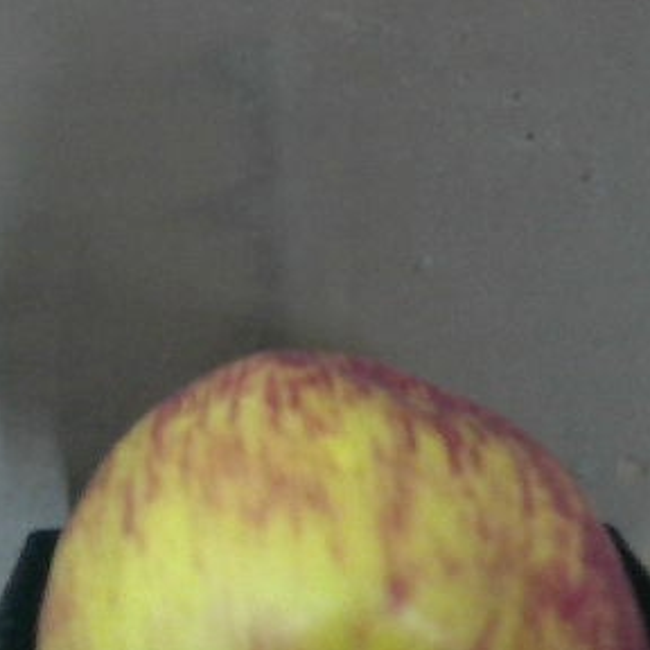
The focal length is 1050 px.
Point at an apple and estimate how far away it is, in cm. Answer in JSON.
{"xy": [321, 547], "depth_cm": 10.2}
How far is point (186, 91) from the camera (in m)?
0.145
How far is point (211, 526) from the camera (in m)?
0.103
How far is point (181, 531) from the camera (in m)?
0.103
